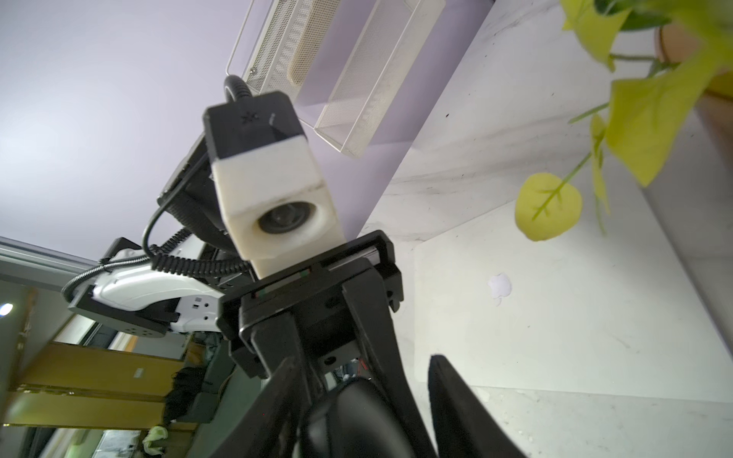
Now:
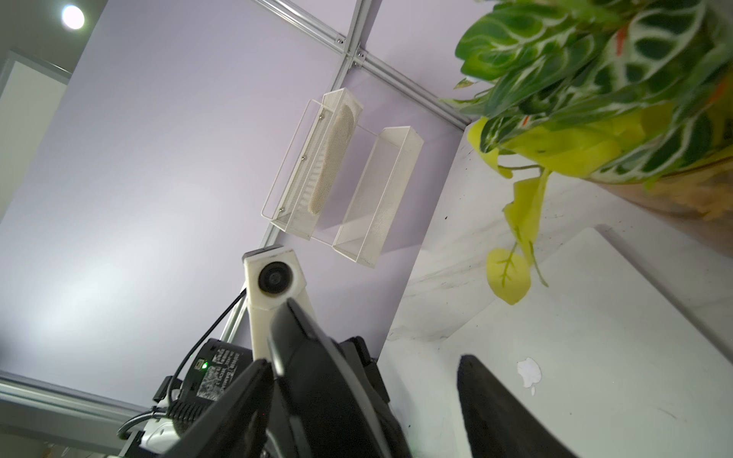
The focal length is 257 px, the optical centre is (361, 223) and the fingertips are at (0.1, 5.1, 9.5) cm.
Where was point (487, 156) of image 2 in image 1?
[601, 25]
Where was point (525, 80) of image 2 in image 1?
out of view
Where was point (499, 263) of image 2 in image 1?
[540, 192]
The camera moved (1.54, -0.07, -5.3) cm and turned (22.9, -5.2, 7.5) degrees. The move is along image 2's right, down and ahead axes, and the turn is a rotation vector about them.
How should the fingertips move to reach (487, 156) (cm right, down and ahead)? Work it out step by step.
Same point in image 1: (601, 25)
Lens distortion: small
Without the rotation = (601, 25) rotated by (-22.9, 5.2, -7.5) degrees = (571, 122)
Shift in x = 571 - 487 = 84 px
Pixels from centre = 571 - 361 = 210 px
Depth = (focal length · move right - pixels from centre · move ahead) / shift = (257 · 1.54 - 210 · (-5.3)) / 84 = (395.78 - (-1113)) / 84 = 1508.78 / 84 = 18.0 cm
Right of the camera ≈ 8.8 cm
Down from the camera ≈ -4.4 cm
Offset = (right, down, depth) - fingertips = (8.8, -4.4, 18.0) - (0.1, 5.1, 9.5) = (8.7, -9.5, 8.5) cm
If I closed now, would that point be between the fingertips? no
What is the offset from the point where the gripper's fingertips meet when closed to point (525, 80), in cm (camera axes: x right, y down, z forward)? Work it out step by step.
Same point in image 1: out of view, so can't triangulate
Estimated depth ≈ 13.7 cm
Right of the camera ≈ 8.7 cm
Down from the camera ≈ -7.1 cm
Offset = (right, down, depth) - fingertips = (8.7, -7.1, 13.7) - (0.1, 5.1, 9.5) = (8.6, -12.2, 4.2) cm
If I closed now, would that point be between the fingertips? no
